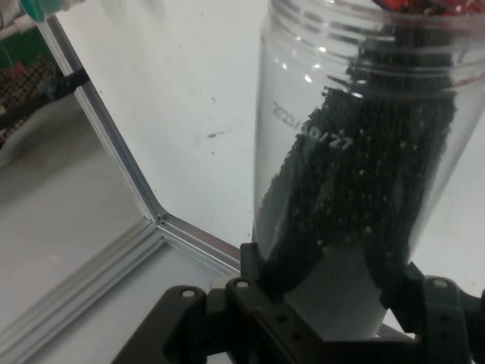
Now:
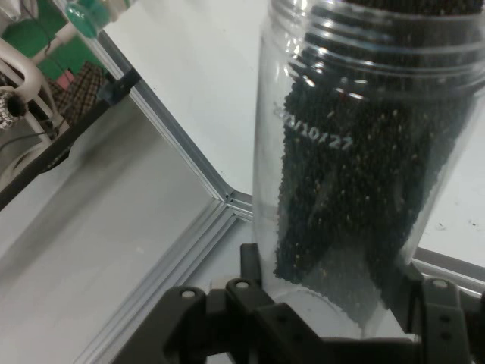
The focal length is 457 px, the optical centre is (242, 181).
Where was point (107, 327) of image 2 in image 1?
[0, 337]
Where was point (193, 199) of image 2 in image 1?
[124, 215]
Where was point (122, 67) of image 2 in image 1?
[72, 64]
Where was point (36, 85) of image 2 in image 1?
out of view
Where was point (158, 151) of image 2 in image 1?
[98, 160]
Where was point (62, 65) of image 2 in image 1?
[15, 55]
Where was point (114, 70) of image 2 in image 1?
[64, 66]
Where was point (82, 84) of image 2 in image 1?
[32, 77]
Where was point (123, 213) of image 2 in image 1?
[45, 217]
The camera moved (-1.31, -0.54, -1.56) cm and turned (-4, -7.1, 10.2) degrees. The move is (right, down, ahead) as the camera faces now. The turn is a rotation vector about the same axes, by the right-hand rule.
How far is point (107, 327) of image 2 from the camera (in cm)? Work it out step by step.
Same point in image 1: (0, 337)
Lens distortion: small
Corrected for the turn = (0, 337) rotated by (4, 7.1, -10.2) degrees = (98, 328)
Parallax in x = 98 - 107 = -9 px, too small to triangulate
Depth ~ 97.3 cm
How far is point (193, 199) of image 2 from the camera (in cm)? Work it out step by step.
Same point in image 1: (124, 215)
Lens distortion: small
Corrected for the turn = (124, 215) rotated by (4, 7.1, -10.2) degrees = (188, 198)
Parallax in x = 188 - 193 = -5 px, too small to triangulate
Depth ~ 130.9 cm
